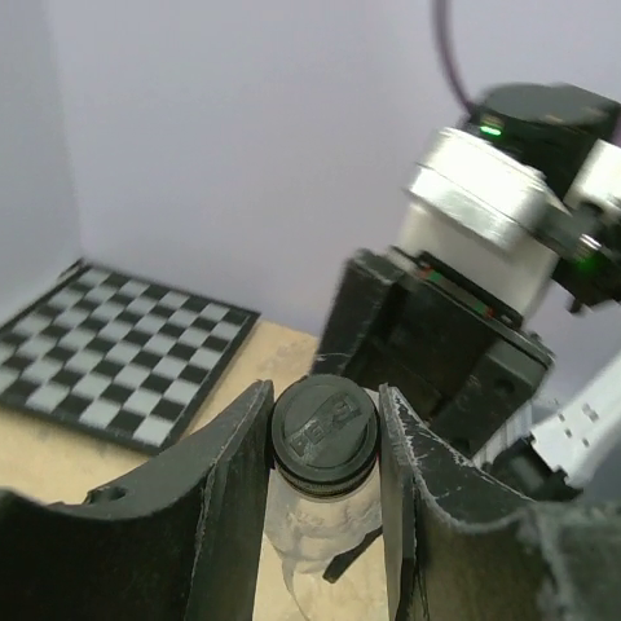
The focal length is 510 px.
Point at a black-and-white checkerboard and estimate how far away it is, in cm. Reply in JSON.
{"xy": [117, 356], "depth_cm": 69.7}
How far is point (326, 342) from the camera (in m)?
0.214
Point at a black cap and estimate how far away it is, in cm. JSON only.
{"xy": [324, 423], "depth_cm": 13.2}
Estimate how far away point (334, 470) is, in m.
0.127
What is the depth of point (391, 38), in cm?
61.9
